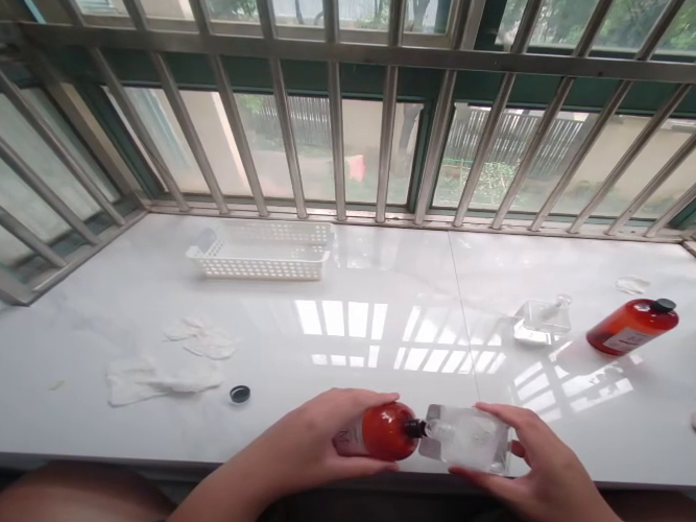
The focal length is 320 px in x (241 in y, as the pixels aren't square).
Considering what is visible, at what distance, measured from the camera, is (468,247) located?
802 millimetres

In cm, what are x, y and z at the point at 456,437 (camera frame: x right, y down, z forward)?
(10.6, 22.7, 27.9)

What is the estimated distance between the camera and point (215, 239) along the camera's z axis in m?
0.732

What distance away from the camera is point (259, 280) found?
675mm

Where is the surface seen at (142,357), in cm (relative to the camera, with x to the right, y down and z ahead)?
(-31.5, 20.1, 51.6)

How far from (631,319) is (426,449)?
405 mm

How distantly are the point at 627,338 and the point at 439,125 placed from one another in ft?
1.928

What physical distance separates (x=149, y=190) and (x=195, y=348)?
0.647 meters

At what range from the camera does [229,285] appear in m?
0.721

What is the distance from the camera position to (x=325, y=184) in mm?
4283

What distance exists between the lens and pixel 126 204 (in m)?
0.898

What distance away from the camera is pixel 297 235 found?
74.3 centimetres

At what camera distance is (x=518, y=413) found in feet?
0.925

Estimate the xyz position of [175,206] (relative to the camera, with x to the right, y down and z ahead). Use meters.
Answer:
(-0.434, -0.175, 0.907)

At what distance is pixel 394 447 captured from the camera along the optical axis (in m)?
0.293
